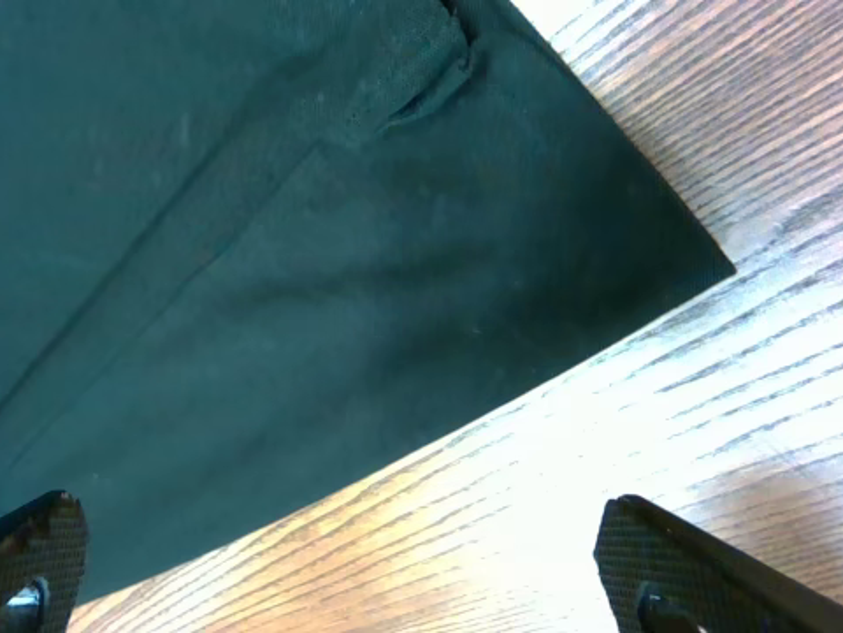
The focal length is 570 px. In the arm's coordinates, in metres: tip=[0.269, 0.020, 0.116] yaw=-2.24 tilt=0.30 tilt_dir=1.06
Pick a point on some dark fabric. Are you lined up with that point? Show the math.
Dark fabric: pixel (208, 238)
Going straight down, the gripper lands at: (447, 259)
Gap right in the picture ≈ -0.094 m
Gap up in the picture ≈ -0.003 m
Picture right, in the arm's axes = (cos(yaw), sin(yaw)) = (cos(-2.24), sin(-2.24)) = (-0.620, -0.784)
Picture up, in the arm's axes = (-sin(yaw), cos(yaw)) = (0.784, -0.620)
Move = gap right × picture right + gap up × picture up = -0.094 × (-0.620, -0.784) + (-0.003) × (0.784, -0.620) = (0.056, 0.076) m
New position = tip + move = (0.269, 0.020) + (0.056, 0.076) = (0.325, 0.096) m
Distance to move = √(0.056² + 0.076²) = 0.094 m
Lined up (within 0.02 m)? 0.094 ≥ 0.02, so no
